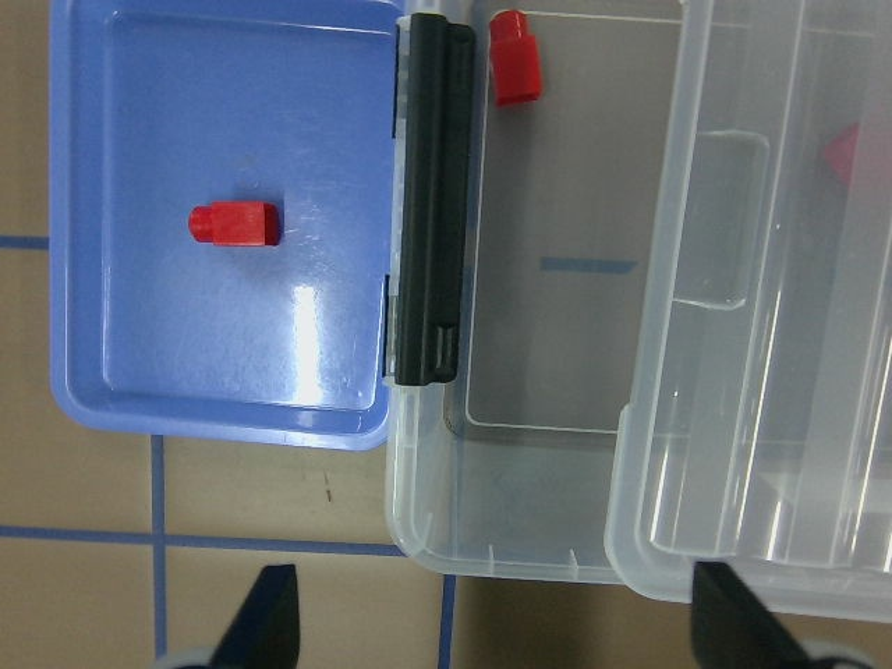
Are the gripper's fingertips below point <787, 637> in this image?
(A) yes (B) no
(B)
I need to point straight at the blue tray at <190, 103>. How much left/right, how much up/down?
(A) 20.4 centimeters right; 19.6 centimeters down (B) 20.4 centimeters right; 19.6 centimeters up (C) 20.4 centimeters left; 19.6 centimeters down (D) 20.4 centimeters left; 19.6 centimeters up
(D)
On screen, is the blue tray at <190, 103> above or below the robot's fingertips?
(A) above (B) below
(A)
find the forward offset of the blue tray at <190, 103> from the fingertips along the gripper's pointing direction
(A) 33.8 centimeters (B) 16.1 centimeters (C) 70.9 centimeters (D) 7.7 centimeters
(A)
